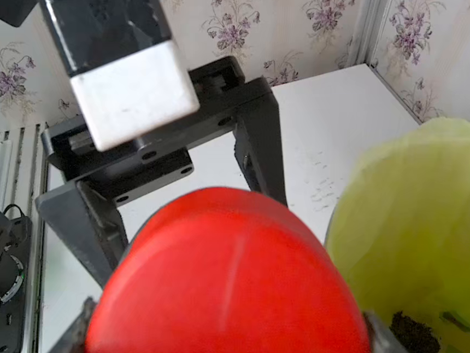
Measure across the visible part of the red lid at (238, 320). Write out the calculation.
Physical size ≈ 6.0 cm
Opposite edges: (92, 320), (363, 320)
Size in the image = 363 − 92 = 271 px
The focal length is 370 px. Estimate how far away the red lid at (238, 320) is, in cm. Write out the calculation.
Distance = focal length × physical size / size in the image = 370 × 6.0 / 271 = 8.2 cm
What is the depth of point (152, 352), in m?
0.076
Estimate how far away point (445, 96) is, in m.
0.693
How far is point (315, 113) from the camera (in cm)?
76.0
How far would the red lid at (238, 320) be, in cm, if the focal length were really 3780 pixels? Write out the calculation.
Distance = focal length × physical size / size in the image = 3780 × 6.0 / 271 = 83.7 cm
